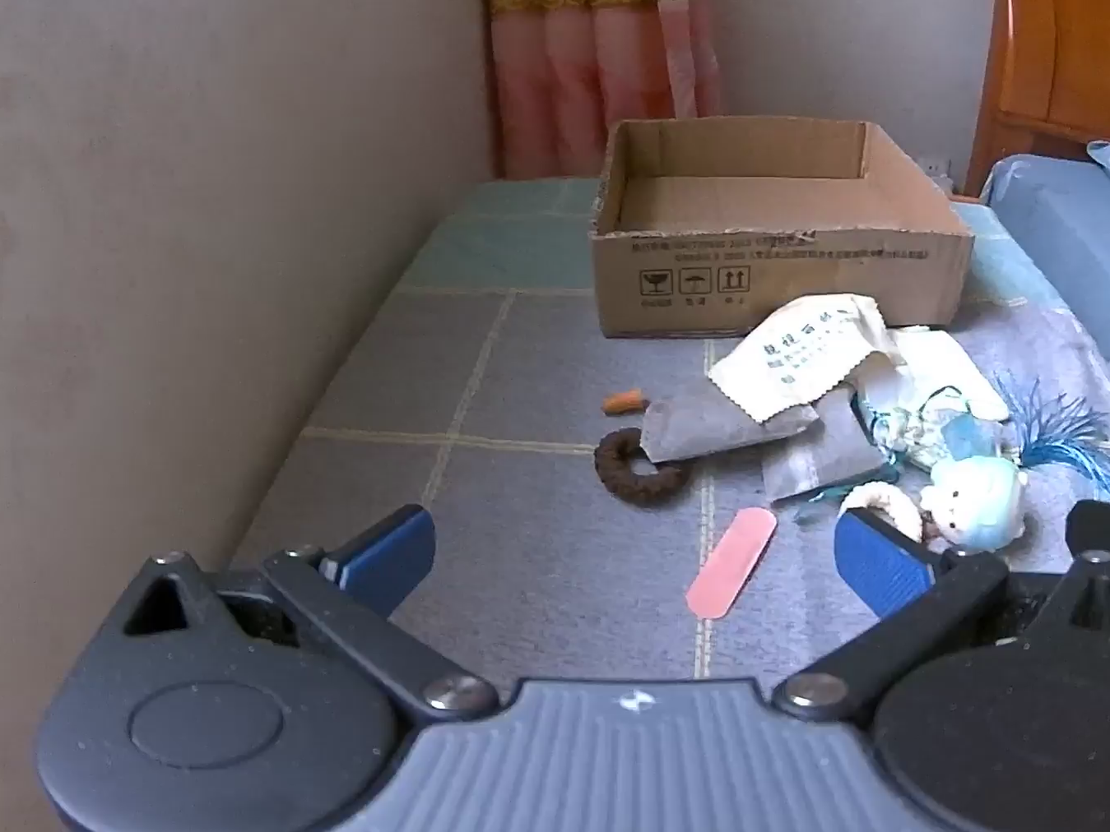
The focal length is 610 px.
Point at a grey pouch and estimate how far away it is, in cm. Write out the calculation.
Pixel: (832, 450)
Edge pixels: (763, 475), (862, 426)
Size in pixels = √((862 - 763)² + (475 - 426)²) = 110 px
True size ≈ 5.8 cm
Depth = focal length × true size / size in pixels = 610 × 5.8 / 110 = 32.2 cm
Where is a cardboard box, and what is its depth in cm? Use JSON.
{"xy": [685, 246], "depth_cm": 36.7}
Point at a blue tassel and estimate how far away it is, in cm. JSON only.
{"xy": [1065, 432], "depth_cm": 31.7}
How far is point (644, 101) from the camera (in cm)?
83.4
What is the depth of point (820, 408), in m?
0.320
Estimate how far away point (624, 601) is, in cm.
26.6
